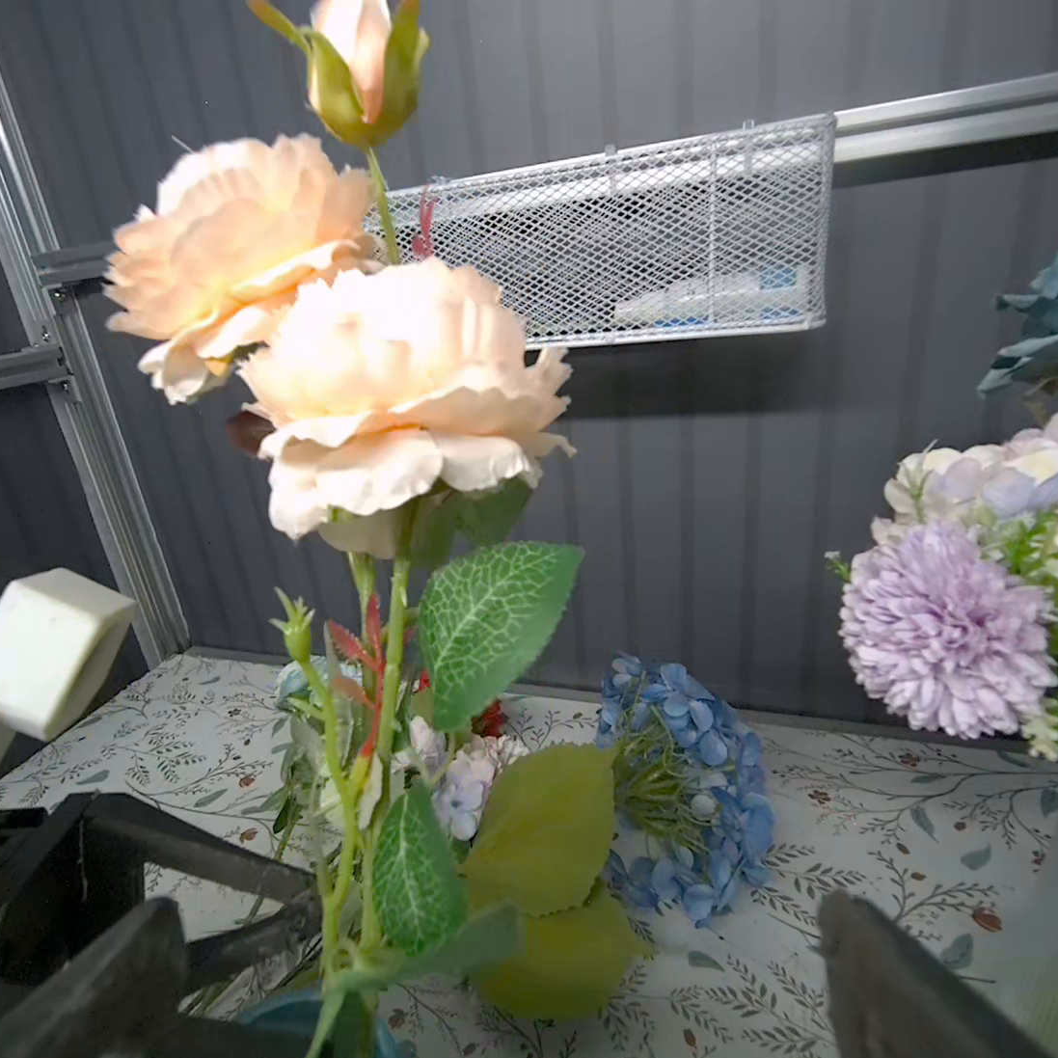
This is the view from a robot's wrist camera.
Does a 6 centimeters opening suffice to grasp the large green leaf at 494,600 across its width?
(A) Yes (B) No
(A)

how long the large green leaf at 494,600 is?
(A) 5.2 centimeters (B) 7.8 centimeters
(A)

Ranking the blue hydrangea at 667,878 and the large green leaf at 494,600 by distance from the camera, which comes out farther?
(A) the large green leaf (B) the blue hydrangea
(B)

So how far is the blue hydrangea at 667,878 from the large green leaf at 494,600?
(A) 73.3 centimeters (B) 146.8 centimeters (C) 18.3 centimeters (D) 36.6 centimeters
(D)

